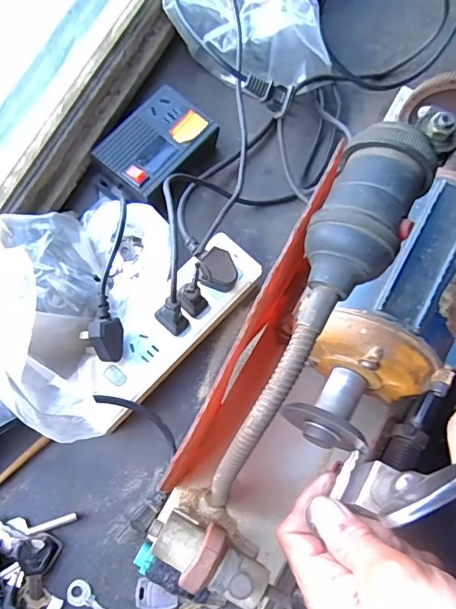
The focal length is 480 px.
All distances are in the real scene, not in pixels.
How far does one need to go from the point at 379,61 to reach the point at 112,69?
0.889 ft

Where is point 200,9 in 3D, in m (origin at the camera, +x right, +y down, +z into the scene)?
(-0.027, -0.248, 0.458)

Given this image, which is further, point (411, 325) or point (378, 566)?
point (411, 325)

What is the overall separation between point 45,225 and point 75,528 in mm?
244

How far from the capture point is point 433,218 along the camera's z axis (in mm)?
293

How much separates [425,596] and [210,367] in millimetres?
247

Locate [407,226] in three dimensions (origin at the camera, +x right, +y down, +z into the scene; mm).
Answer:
(73, -30, 215)

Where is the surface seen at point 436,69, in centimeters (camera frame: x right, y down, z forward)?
(20.0, -22.3, 53.6)

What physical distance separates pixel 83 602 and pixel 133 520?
0.077 m

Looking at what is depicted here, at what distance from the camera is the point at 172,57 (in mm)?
497

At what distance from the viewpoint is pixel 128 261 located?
1.429 ft

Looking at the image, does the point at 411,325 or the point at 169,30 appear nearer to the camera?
the point at 411,325

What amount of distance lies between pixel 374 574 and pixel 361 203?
17.0 centimetres

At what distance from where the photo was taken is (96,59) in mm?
429

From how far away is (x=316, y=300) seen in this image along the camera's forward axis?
21.0 cm

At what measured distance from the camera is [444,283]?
281 mm

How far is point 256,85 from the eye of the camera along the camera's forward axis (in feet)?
1.503

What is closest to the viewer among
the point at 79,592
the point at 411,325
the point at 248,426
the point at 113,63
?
the point at 248,426

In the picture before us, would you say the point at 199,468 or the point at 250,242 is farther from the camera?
the point at 250,242

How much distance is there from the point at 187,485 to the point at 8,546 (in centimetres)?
15.3

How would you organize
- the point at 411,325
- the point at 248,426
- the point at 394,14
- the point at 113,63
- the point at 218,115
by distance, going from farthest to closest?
the point at 394,14, the point at 218,115, the point at 113,63, the point at 411,325, the point at 248,426

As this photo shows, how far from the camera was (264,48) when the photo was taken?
47.4cm

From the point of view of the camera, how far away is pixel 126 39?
45.2cm
